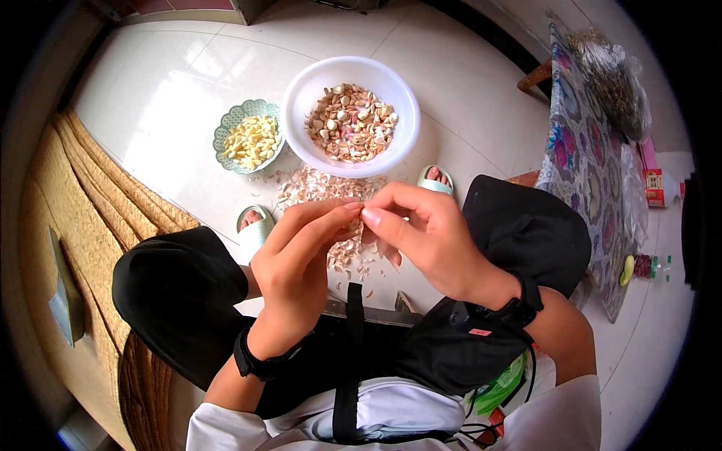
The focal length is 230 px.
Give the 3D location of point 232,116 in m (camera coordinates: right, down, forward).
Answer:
(-0.322, -0.322, 0.527)

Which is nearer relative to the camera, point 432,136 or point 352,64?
point 352,64

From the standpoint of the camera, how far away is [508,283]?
146mm

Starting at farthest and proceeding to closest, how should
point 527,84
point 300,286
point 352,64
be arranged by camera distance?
point 527,84 > point 352,64 > point 300,286

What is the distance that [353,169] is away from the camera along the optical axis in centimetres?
54.5

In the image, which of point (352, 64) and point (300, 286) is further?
point (352, 64)

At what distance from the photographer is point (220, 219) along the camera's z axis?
22.95 inches

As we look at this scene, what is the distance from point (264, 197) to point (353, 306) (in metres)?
0.370

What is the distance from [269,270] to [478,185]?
385 mm

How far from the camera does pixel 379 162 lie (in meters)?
0.549

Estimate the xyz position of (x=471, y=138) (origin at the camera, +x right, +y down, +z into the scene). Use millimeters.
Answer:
(387, -293, 610)

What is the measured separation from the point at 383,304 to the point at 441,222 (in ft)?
1.777

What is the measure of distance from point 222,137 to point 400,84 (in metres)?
0.496

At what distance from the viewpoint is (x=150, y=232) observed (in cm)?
47.0

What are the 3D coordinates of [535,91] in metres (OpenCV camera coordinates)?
(0.794, -0.595, 0.589)

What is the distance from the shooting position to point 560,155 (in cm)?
23.8

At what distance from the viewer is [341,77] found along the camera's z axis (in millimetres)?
535

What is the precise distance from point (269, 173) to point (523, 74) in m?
1.089

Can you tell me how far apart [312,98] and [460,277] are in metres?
0.595

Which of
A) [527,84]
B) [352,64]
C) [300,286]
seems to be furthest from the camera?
[527,84]

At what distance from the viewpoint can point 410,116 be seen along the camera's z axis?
52.0cm

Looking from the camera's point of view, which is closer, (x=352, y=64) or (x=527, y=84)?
(x=352, y=64)

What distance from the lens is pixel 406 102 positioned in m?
0.505
